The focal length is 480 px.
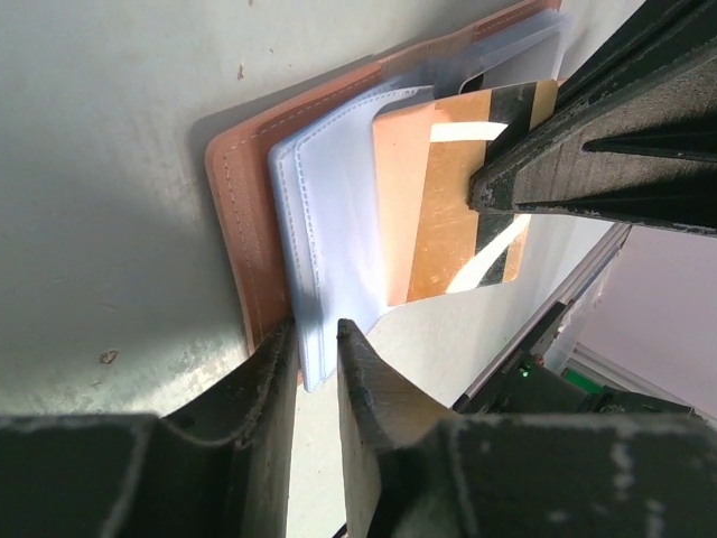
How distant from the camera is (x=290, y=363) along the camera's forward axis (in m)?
0.120

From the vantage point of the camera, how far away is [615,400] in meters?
0.412

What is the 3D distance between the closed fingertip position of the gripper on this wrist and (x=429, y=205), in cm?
5.5

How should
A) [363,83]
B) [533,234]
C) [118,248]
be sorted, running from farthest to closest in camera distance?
[533,234] > [363,83] > [118,248]

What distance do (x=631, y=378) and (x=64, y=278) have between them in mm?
824

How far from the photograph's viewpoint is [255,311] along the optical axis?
132 millimetres

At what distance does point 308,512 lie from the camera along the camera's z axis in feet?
0.836

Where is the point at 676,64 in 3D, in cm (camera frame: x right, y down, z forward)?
(7.5, -4.9, 12.1)

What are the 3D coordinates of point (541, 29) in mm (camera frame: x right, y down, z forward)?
(63, -83, 172)

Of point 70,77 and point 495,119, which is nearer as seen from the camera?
point 70,77

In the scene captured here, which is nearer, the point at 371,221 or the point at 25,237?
the point at 25,237

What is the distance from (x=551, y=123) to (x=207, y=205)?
0.326 ft

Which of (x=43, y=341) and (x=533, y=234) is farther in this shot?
(x=533, y=234)

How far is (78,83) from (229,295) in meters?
0.066

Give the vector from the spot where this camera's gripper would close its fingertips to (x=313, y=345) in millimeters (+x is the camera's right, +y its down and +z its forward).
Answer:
(-1, 6, 2)

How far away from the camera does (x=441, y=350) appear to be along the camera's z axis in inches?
11.64

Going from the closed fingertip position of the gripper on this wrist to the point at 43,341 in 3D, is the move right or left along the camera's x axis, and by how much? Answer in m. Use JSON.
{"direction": "left", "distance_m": 0.051}

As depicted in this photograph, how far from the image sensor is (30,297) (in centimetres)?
8.7

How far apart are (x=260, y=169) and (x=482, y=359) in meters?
0.309

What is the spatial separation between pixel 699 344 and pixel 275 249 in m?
0.712

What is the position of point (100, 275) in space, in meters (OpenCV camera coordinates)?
(-0.054, 0.001, 0.097)

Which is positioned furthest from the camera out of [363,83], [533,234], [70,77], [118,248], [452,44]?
[533,234]

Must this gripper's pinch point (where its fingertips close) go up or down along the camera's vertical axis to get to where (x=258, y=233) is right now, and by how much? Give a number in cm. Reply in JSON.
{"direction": "up", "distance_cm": 2.7}

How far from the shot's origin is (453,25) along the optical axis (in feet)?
0.498

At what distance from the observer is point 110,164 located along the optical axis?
8.8 cm

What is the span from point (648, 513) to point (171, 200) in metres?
0.097

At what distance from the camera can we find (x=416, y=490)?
1.72 inches
